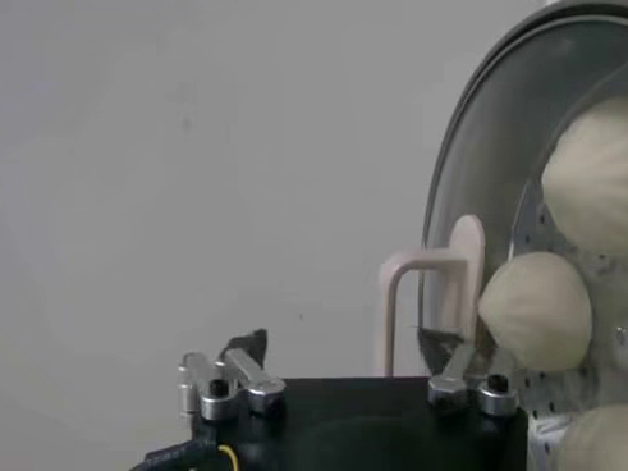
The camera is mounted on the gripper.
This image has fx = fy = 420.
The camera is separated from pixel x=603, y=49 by 0.20 metres.
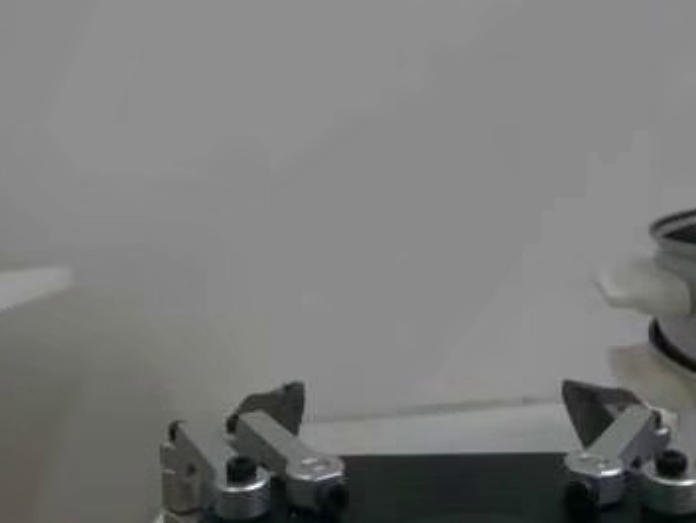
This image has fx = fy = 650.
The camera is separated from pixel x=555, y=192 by 0.67 metres.
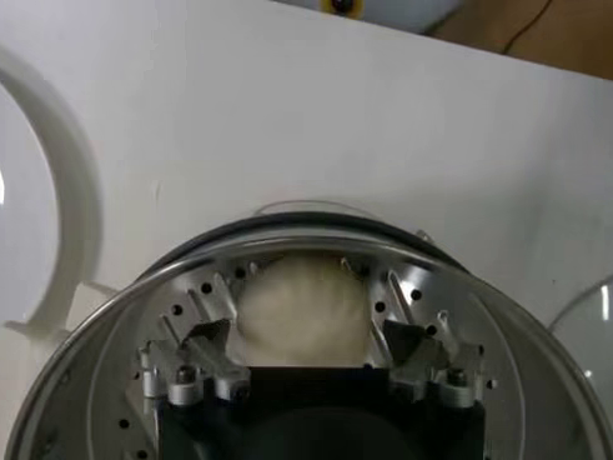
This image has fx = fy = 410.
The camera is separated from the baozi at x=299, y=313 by 0.21 metres.
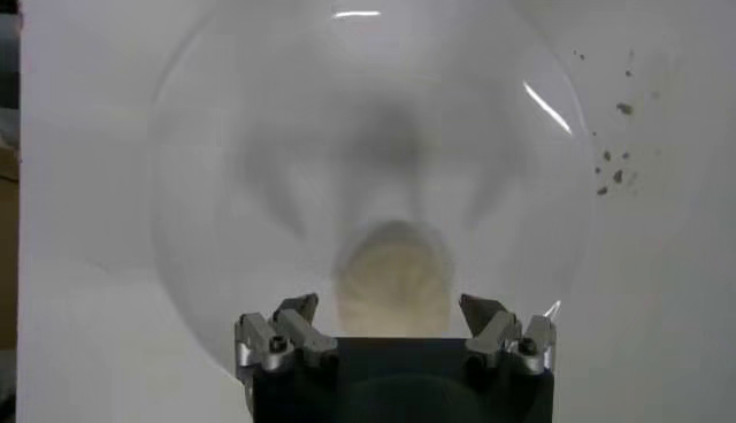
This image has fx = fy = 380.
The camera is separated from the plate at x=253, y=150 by 0.27 metres.
